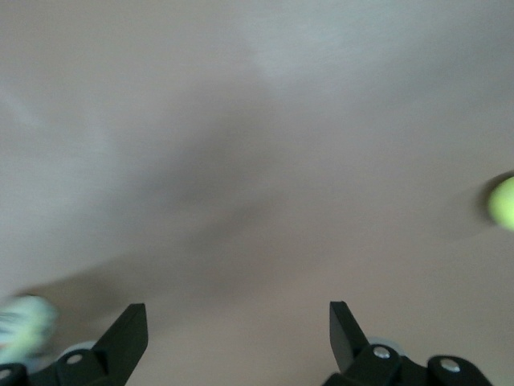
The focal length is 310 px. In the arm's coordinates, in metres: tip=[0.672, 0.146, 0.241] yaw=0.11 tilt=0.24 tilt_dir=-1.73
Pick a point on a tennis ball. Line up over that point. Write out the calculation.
Tennis ball: at (500, 204)
Going straight down, the gripper lands at: (260, 177)
Error right in the image ≈ 0.276 m
Error up in the image ≈ -0.021 m
Image right, in the arm's axes = (cos(yaw), sin(yaw)) = (cos(0.11), sin(0.11)) = (0.994, 0.110)
Image up, in the arm's axes = (-sin(yaw), cos(yaw)) = (-0.110, 0.994)
Move = error right × image right + error up × image up = 0.276 × (0.994, 0.110) + (-0.021) × (-0.110, 0.994) = (0.277, 0.009) m
New position = tip + move = (0.672, 0.146) + (0.277, 0.009) = (0.949, 0.155) m
Length of the move = √(0.277² + 0.009²) = 0.277 m
Lined up to begin with (within 0.02 m)? 0.277 ≥ 0.02, so no
